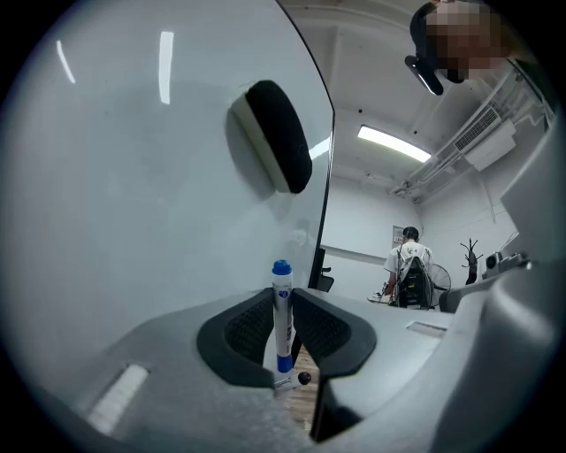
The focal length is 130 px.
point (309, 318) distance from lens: 3 inches
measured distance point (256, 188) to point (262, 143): 2 inches
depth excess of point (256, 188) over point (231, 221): 1 inch
